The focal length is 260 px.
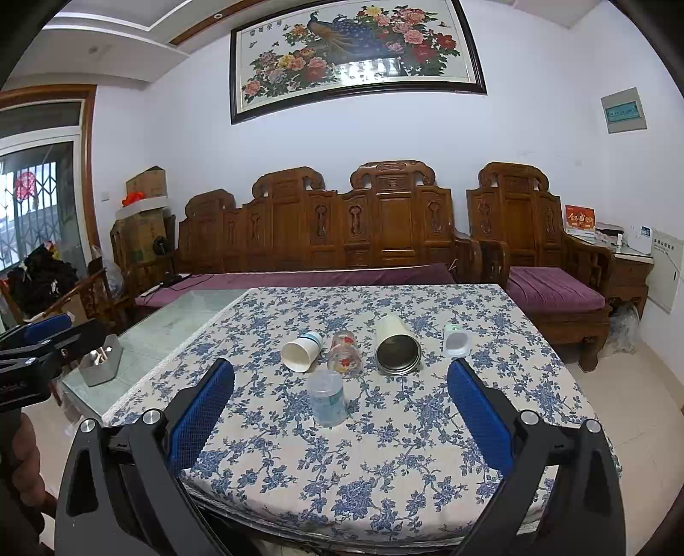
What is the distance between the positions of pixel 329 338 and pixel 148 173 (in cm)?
225.5

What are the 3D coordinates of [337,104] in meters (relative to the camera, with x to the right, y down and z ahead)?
(-0.016, -1.210, 1.428)

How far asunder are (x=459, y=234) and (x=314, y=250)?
89.3cm

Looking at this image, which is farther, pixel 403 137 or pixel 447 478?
pixel 403 137

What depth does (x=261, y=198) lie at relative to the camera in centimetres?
172.5

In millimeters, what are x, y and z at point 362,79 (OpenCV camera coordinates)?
(145, -1372, 1328)

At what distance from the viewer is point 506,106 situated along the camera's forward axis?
3.791ft

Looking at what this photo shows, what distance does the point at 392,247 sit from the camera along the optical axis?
155.6cm

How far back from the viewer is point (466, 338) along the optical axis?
0.51 metres

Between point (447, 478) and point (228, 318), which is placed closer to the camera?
point (447, 478)

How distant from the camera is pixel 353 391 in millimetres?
467

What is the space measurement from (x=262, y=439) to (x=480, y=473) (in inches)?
13.20

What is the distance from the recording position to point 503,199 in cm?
133.7

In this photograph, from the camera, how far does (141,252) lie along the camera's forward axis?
1.63 m

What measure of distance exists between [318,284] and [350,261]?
0.33 metres

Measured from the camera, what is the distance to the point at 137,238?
1.60 m

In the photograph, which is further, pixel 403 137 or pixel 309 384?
pixel 403 137
